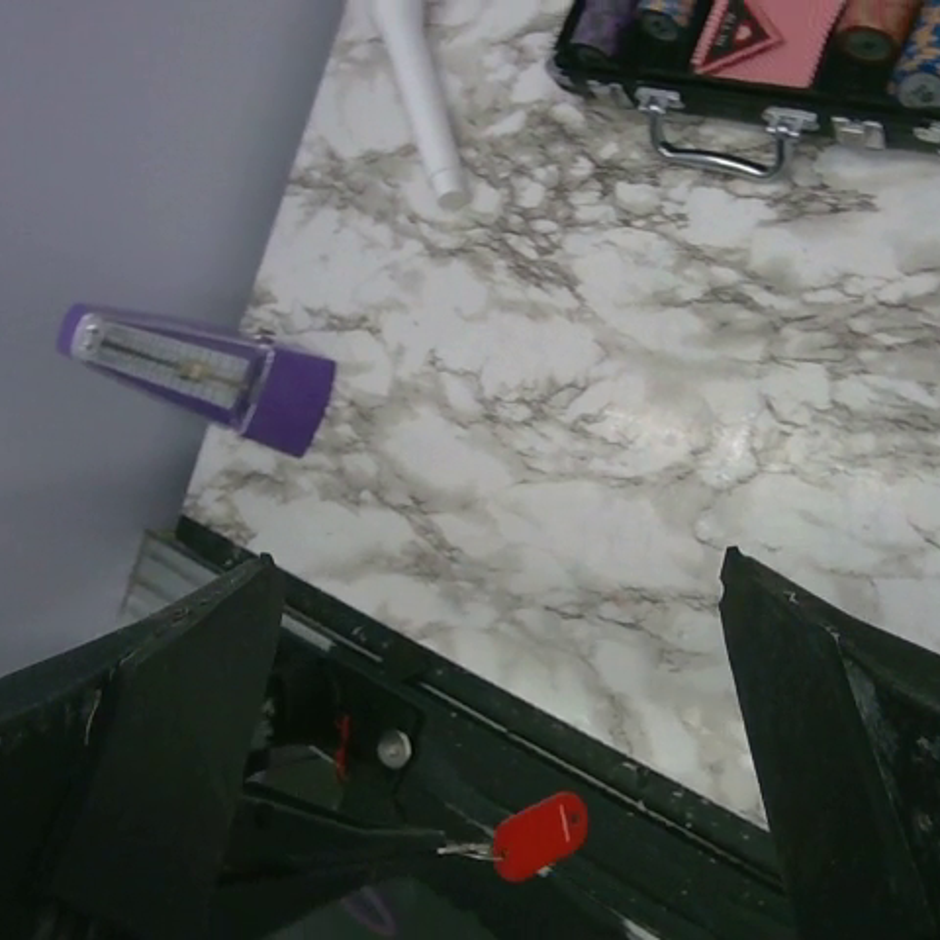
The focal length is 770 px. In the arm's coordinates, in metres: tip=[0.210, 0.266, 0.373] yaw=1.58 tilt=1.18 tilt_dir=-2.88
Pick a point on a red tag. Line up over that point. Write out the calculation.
Red tag: at (545, 833)
Spot straight below the gripper: (834, 628)
Offset right in the picture ≈ -0.077 m
Offset up in the picture ≈ -0.080 m
Picture right, in the arm's axes = (cos(yaw), sin(yaw)) = (cos(1.58), sin(1.58)) = (-0.009, 1.000)
Picture up, in the arm's axes = (-sin(yaw), cos(yaw)) = (-1.000, -0.009)
Move = offset right * picture right + offset up * picture up = -0.077 * (-0.009, 1.000) + (-0.080) * (-1.000, -0.009) = (0.081, -0.076) m
Target = tip + move = (0.210, 0.266) + (0.081, -0.076) = (0.291, 0.190) m
Length of the move = sqrt(0.081^2 + (-0.076)^2) = 0.111 m
Already lined up (within 0.02 m)? 0.111 >= 0.02, so no
